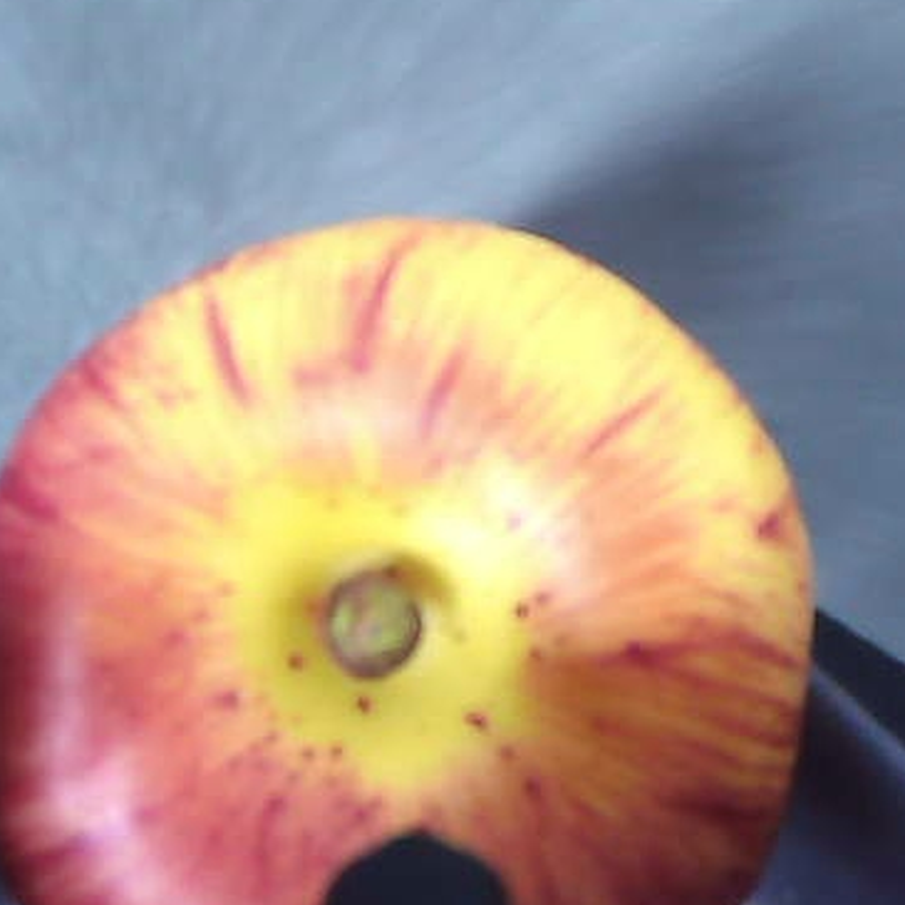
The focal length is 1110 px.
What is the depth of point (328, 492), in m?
0.087
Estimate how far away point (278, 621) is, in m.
0.085
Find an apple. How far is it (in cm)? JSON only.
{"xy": [395, 536], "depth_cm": 8.6}
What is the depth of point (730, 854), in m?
0.085
